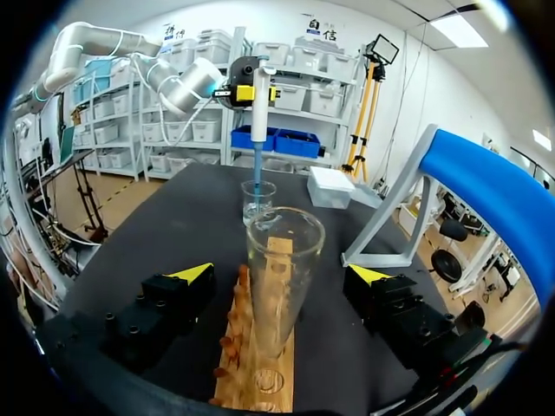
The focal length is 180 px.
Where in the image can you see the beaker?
(257, 198)

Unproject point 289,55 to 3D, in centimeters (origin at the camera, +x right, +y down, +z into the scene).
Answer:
(7.4, -137.4, 129.3)

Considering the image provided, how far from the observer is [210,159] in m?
1.937

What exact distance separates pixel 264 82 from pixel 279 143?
1.456 metres

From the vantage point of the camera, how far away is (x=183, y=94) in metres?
0.362

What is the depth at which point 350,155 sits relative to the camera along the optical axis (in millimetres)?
1583

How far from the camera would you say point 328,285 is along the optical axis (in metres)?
0.266

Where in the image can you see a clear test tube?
(283, 286)

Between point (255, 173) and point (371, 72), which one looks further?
point (371, 72)

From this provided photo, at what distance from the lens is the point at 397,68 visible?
154.6 centimetres

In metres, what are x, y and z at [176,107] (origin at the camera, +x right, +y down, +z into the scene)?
(-0.274, -0.250, 0.374)

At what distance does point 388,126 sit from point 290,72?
1471 mm

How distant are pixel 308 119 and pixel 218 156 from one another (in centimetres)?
115.8

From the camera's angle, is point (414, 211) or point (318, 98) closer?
point (318, 98)

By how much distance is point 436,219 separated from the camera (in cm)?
209.9

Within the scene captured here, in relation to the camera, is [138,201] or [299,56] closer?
[299,56]

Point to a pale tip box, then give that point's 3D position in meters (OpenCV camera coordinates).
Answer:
[331, 186], at (0.126, -0.040, 0.444)

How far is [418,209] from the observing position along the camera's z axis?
1.645 metres

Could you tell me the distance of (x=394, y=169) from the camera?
2.299 meters

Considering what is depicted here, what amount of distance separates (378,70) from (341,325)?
197.7 cm
